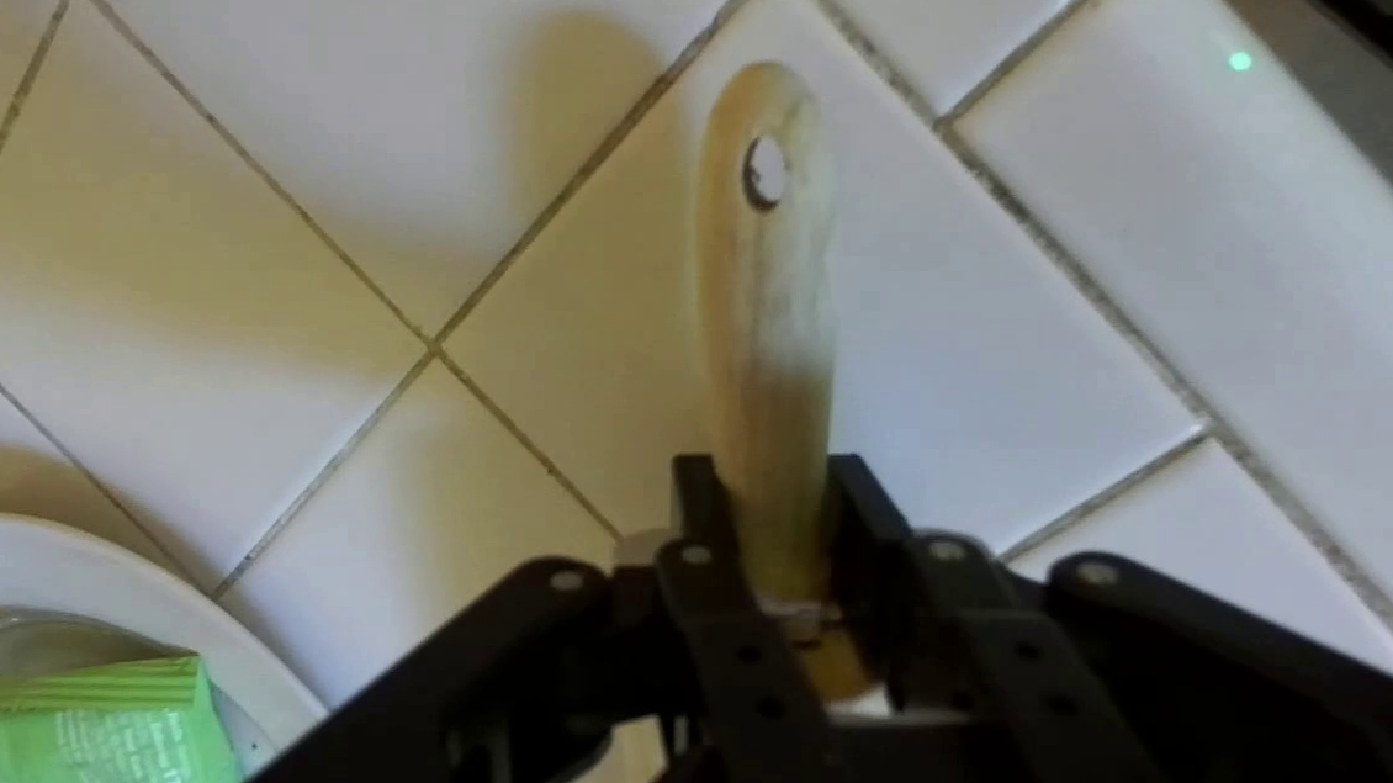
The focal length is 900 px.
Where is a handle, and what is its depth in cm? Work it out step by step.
Pixel: (766, 181)
Endpoints: (701, 336), (833, 334)
Span in the image = √((833 - 701)² + (336 - 334)²) = 132 px
Physical span ≈ 2.1 cm
Depth = focal length × physical span / span in the image = 900 × 2.1 / 132 = 14.3 cm
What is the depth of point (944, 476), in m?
0.175
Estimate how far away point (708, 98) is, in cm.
16.6
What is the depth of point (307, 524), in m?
0.234
